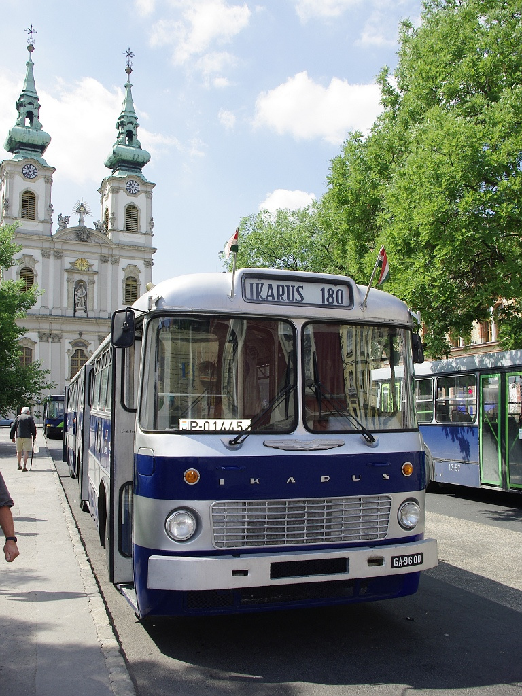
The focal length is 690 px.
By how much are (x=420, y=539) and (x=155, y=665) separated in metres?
2.18

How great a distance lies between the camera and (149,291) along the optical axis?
542 cm

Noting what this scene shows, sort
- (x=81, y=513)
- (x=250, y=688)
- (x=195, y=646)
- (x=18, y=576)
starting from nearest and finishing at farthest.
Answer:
(x=250, y=688)
(x=195, y=646)
(x=18, y=576)
(x=81, y=513)

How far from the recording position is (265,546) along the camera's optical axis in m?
4.69

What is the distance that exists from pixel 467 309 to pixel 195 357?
10.8 meters

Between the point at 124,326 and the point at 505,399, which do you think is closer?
the point at 124,326

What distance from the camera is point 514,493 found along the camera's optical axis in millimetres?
13930

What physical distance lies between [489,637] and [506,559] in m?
3.05

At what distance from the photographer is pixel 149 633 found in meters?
5.40

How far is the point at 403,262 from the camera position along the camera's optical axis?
557 inches

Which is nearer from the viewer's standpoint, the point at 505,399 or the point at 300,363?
the point at 300,363

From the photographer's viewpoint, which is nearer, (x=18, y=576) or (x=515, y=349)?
(x=18, y=576)

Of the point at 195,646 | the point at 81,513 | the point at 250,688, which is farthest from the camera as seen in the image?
the point at 81,513

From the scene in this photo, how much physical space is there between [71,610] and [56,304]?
2624 inches

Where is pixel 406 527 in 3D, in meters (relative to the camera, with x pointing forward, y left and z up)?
(5.22, -1.10, -1.36)

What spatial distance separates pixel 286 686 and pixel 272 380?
2.01 meters

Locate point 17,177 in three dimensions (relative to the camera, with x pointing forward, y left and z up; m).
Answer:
(67.38, 23.84, 16.66)

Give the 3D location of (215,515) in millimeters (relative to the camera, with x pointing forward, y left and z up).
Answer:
(4664, 311, -1135)

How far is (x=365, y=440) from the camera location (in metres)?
5.19

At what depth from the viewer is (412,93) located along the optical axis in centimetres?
1625

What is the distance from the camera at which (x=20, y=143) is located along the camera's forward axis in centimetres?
6900

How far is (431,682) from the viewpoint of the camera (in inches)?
172

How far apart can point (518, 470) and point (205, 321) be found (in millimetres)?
9148
